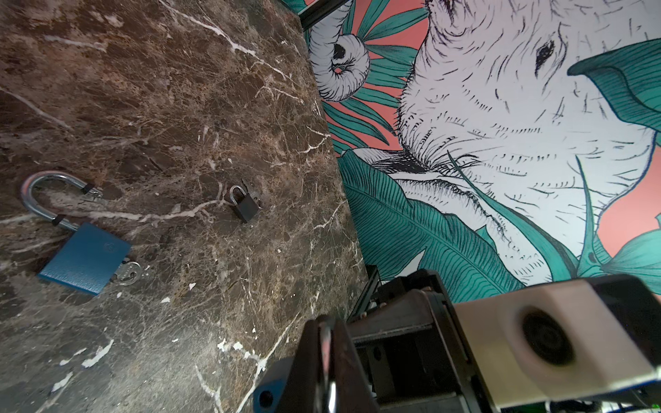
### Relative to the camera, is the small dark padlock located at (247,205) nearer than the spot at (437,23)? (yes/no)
yes

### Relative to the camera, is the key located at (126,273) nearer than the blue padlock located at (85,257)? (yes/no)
no

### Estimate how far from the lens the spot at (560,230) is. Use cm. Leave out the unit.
51.9

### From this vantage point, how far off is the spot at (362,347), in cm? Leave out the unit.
16.4

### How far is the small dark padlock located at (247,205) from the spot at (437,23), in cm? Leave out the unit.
58.1

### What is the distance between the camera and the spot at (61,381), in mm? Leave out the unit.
174

